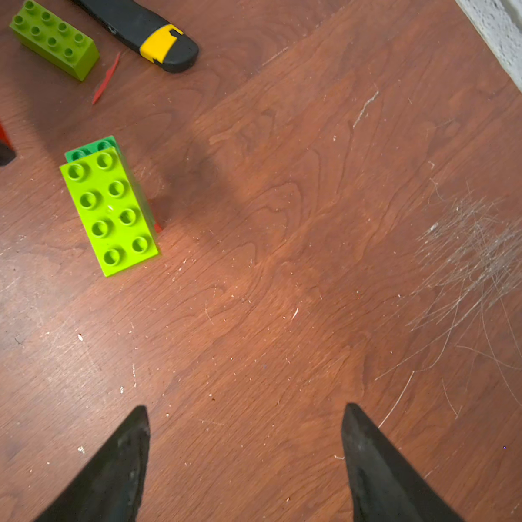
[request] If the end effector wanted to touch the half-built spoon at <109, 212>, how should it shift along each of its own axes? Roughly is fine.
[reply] Approximately 8 centimetres to the left, 3 centimetres up and 9 centimetres forward.
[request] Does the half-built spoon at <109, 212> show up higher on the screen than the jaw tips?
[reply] Yes.
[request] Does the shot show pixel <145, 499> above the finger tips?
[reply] No.
